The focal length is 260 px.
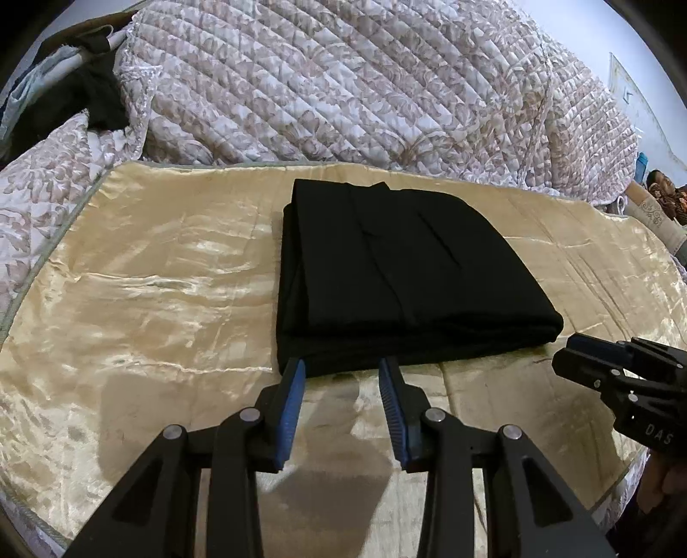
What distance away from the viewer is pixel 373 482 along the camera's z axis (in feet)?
0.332

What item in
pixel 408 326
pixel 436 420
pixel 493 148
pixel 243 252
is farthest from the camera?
pixel 493 148

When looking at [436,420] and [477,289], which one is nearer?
[436,420]

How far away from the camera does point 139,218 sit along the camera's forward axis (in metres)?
0.233

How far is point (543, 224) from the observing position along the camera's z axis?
302 mm

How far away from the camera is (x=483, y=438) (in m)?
0.065

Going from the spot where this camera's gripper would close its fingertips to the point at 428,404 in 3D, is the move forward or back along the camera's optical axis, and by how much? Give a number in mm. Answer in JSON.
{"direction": "back", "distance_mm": 49}

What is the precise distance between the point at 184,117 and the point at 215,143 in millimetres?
77

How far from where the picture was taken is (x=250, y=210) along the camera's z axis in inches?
10.64

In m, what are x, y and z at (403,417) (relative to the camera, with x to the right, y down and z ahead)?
(0.021, 0.040, 0.076)

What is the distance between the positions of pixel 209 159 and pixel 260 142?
88 mm

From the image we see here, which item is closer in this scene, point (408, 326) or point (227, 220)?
point (408, 326)

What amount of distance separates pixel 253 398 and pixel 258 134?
1.236 feet

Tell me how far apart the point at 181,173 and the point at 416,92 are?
387 millimetres

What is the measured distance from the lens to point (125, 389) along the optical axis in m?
0.117

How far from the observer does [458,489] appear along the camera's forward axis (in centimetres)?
4.4

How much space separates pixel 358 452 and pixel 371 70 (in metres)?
0.482

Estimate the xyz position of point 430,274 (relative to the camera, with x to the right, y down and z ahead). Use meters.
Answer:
(0.059, -0.012, 0.163)

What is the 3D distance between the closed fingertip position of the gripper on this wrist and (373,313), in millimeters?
31

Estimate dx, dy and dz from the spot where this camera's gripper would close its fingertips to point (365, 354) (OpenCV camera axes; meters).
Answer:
(0.014, -0.001, 0.010)

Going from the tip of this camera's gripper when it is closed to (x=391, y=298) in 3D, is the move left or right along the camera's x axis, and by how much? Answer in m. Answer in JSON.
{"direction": "right", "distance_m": 0.029}

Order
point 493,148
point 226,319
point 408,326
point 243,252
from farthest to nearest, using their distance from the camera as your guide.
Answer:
point 493,148
point 243,252
point 226,319
point 408,326

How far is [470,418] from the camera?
0.122 meters

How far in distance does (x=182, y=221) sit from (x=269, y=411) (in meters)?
0.246

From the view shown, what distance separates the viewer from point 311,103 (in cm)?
32.7

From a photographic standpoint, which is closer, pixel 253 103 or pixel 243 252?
pixel 243 252

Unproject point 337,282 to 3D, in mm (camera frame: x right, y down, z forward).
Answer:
(-1, -6, 148)
